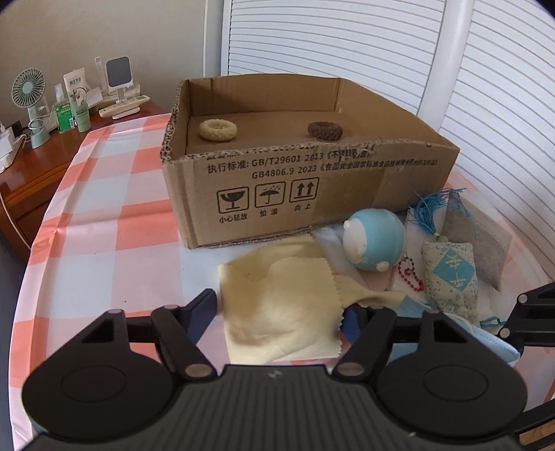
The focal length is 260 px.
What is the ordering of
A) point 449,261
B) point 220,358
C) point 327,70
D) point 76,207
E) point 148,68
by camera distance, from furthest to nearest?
point 148,68
point 327,70
point 76,207
point 449,261
point 220,358

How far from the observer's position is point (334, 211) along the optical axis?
0.200 m

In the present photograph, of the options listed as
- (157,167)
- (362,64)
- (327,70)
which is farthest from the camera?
(327,70)

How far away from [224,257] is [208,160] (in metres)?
0.078

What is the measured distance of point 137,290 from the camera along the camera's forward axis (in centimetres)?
16.0

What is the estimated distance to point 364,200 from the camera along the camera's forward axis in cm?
20.1

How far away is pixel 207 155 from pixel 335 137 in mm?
196

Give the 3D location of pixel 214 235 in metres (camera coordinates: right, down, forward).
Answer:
(-0.043, 0.002, 0.181)

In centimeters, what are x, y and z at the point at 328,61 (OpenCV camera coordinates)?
(13.2, -41.9, 52.3)

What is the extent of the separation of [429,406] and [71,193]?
1.052ft

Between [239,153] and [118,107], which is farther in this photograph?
[118,107]

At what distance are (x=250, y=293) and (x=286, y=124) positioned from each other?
26.5 cm

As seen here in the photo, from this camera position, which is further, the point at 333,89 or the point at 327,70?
the point at 327,70

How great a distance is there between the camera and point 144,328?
8.3 centimetres

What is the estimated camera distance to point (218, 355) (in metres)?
0.138

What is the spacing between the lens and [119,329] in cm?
7.3

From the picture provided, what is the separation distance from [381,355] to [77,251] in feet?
0.740

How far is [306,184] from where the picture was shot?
6.73 inches

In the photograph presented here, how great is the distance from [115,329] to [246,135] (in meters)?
0.269

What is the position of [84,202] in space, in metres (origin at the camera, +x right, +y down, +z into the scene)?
(-0.194, -0.031, 0.211)

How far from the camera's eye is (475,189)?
0.294m

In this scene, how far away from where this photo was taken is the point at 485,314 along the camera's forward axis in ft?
0.500

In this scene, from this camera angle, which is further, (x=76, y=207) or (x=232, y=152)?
(x=76, y=207)
